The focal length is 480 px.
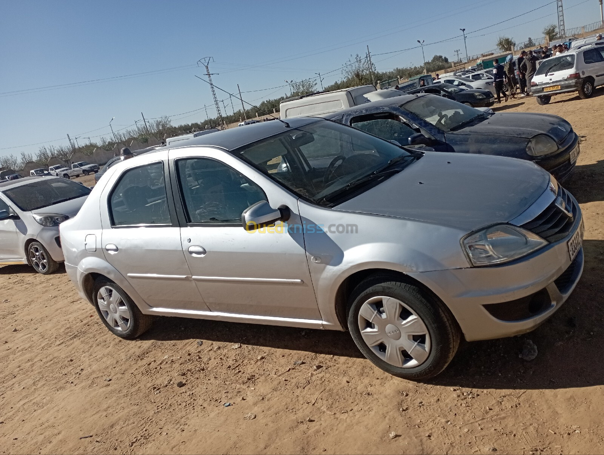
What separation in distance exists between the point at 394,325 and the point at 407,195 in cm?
84

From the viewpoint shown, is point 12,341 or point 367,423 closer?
point 367,423

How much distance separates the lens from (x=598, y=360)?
2830 mm

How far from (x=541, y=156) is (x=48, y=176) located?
8.48m

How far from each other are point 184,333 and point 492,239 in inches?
126

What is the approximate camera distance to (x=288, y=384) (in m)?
3.40

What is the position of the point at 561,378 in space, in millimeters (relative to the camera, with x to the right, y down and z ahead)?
(1498, 869, 2781)

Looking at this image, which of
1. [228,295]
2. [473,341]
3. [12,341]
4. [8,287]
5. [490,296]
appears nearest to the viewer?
[490,296]

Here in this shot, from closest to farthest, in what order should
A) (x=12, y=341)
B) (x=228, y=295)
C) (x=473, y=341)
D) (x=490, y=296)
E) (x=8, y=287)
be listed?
(x=490, y=296) < (x=473, y=341) < (x=228, y=295) < (x=12, y=341) < (x=8, y=287)

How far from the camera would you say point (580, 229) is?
314 cm

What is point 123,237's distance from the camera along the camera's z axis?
418cm

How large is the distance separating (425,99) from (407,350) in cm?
498

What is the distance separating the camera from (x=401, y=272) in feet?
9.22

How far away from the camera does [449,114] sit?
6.73 meters

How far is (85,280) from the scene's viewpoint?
15.5ft

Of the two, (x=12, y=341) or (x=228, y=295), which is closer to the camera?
(x=228, y=295)

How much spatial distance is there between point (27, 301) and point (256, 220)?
5627 millimetres

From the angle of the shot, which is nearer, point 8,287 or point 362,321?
point 362,321

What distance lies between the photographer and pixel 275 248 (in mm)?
3230

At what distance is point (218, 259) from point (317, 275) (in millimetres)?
844

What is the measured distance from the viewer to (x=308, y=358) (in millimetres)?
3660

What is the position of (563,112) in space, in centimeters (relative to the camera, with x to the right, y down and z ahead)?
(729, -320, 1342)

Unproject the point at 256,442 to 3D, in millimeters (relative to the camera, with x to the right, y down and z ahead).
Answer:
(-272, 1275, 2859)
